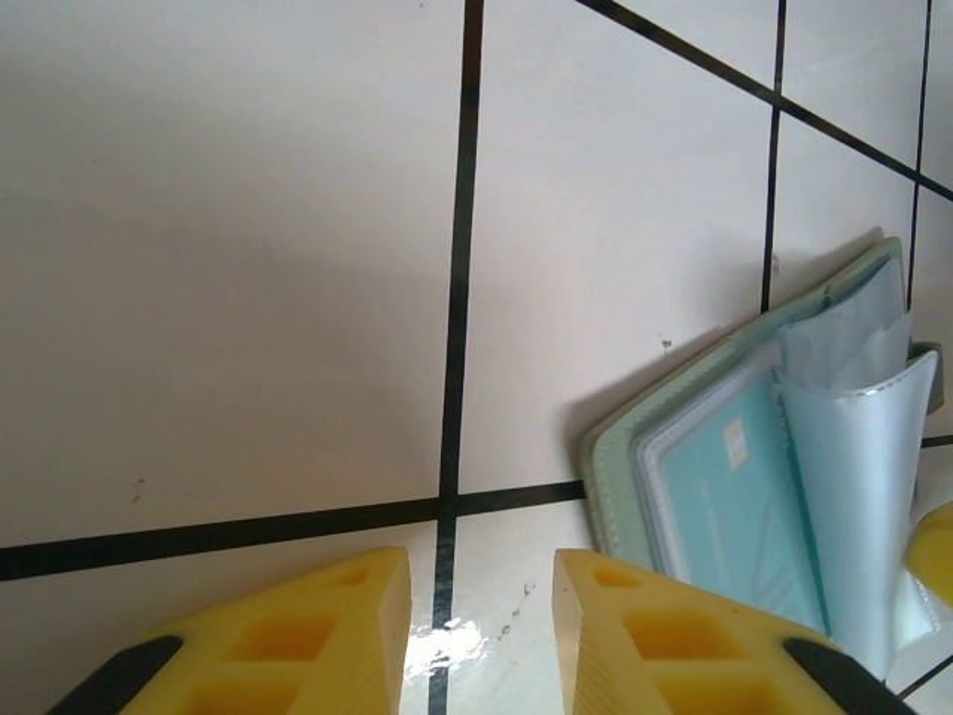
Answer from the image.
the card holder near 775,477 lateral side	right
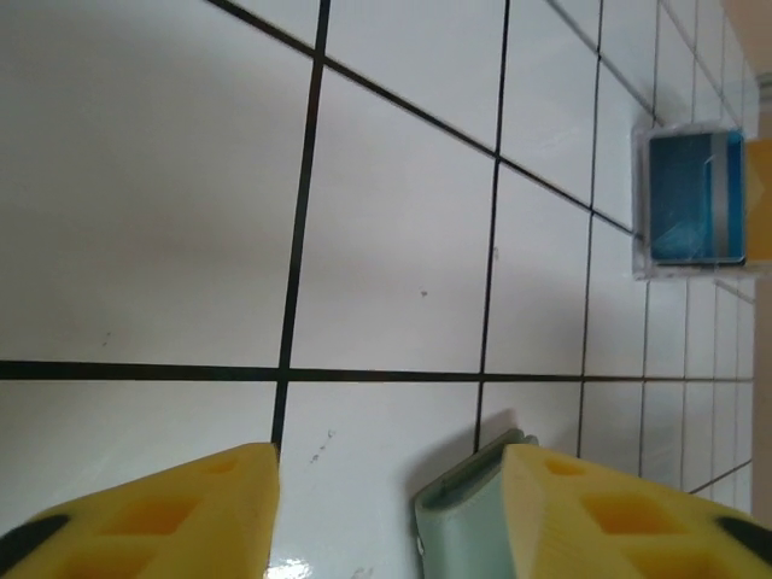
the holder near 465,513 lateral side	right
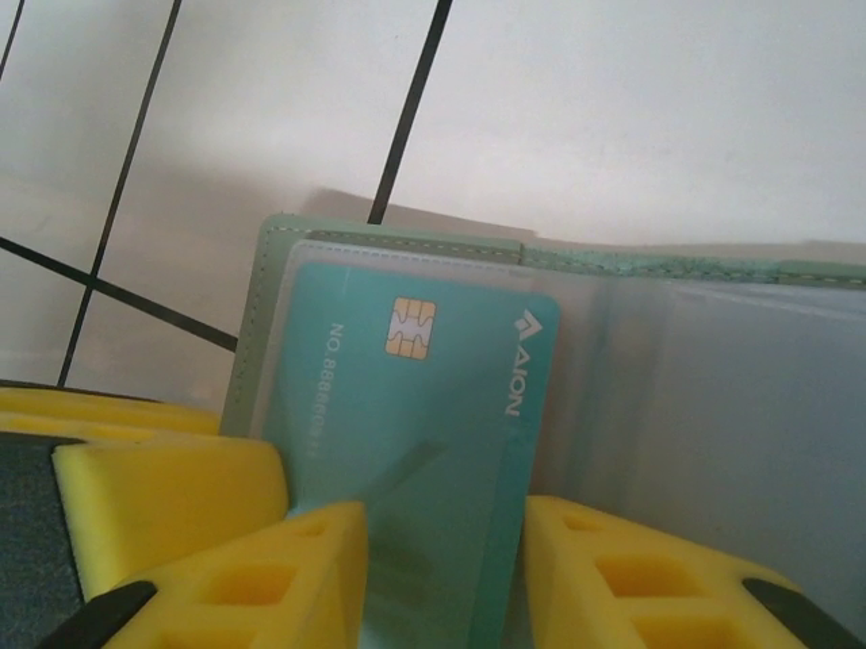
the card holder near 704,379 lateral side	right
